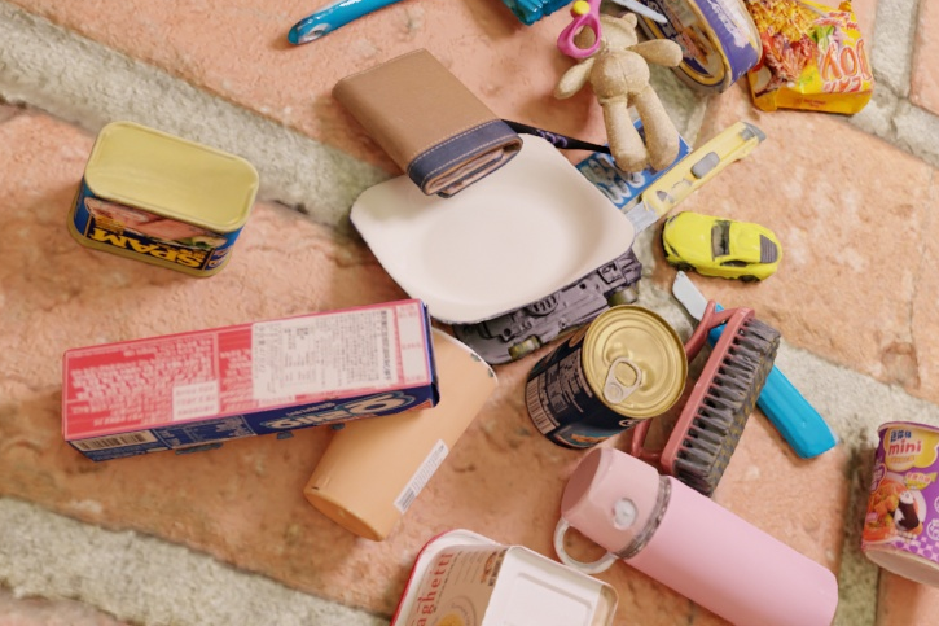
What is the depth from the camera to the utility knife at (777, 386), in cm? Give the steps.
Opposite edges: (675, 275), (824, 453)
Physical size across the view ≈ 18.1 cm
Apparent size = sqrt((824 - 675)^2 + (453 - 275)^2) = 232 px
Focal length ≈ 1190 px
Distance from the camera = focal length * physical size / apparent size = 1190 * 18.1 / 232 = 92.8 cm
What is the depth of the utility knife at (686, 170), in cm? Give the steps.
Opposite edges: (629, 219), (757, 126)
Physical size across the view ≈ 13.0 cm
Apparent size = sqrt((757 - 629)^2 + (219 - 126)^2) = 158 px
Distance from the camera = focal length * physical size / apparent size = 1190 * 13.0 / 158 = 97.9 cm
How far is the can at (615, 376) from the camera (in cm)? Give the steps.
Opposite edges: (540, 432), (674, 331)
Physical size across the view ≈ 11.5 cm
Apparent size = sqrt((674 - 540)^2 + (432 - 331)^2) = 168 px
Distance from the camera = focal length * physical size / apparent size = 1190 * 11.5 / 168 = 81.5 cm
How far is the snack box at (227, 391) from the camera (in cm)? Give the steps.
Opposite edges: (62, 408), (432, 353)
Physical size across the view ≈ 22.0 cm
Apparent size = sqrt((432 - 62)^2 + (408 - 353)^2) = 374 px
Distance from the camera = focal length * physical size / apparent size = 1190 * 22.0 / 374 = 70.0 cm
